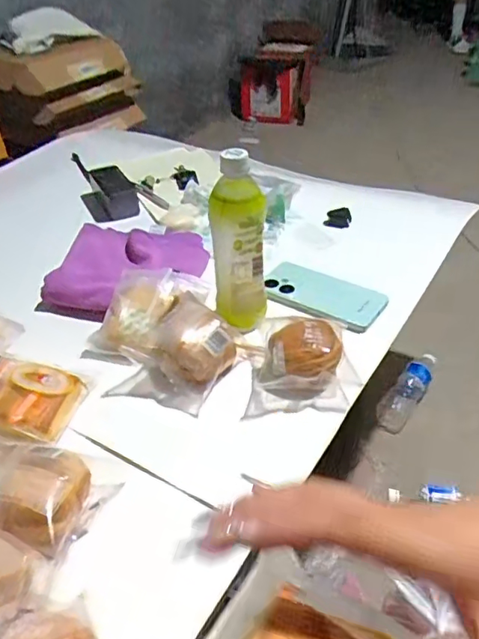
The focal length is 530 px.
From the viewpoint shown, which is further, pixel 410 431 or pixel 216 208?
pixel 410 431

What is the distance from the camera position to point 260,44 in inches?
99.98

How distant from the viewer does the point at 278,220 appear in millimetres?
844

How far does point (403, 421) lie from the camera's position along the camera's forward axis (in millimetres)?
1103

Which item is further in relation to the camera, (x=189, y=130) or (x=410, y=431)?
(x=189, y=130)

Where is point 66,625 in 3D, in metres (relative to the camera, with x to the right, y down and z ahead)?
(-0.119, 0.212, 0.373)

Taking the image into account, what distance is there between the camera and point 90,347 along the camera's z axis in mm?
641

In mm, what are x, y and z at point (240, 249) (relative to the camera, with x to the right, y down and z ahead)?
(1, -78, 590)

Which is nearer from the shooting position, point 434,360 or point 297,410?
point 297,410

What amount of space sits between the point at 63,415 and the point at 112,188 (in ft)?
1.64

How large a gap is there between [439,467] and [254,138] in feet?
6.77

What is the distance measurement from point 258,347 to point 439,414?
656mm

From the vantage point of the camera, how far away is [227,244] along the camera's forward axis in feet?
1.94

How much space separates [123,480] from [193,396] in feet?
0.36

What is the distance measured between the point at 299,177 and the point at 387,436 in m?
0.56

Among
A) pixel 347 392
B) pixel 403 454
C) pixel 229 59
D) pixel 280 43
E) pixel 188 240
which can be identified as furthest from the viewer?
pixel 280 43

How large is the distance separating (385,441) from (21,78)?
126.6 cm

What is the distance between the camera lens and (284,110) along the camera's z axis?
8.202ft

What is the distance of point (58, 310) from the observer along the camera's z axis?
0.72 metres

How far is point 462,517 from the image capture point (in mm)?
232

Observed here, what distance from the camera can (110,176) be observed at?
94.8cm

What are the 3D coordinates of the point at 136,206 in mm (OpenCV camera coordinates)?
(-174, -191, 903)

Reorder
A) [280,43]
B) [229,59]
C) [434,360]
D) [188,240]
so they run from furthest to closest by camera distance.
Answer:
[280,43] → [229,59] → [434,360] → [188,240]
